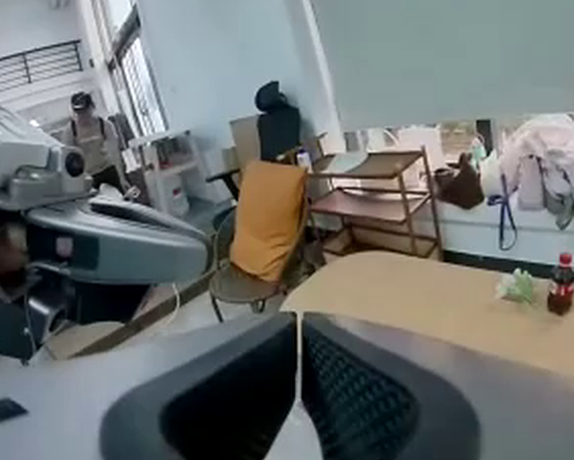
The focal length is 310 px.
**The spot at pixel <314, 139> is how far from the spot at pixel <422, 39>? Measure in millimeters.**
856 millimeters

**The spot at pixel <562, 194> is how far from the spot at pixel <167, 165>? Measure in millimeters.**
2865 millimeters

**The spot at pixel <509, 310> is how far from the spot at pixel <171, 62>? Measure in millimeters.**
3477 millimeters

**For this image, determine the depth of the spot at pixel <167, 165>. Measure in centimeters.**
271.1 centimeters

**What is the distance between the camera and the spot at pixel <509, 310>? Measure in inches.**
27.4 inches

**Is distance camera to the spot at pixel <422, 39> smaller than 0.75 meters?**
no

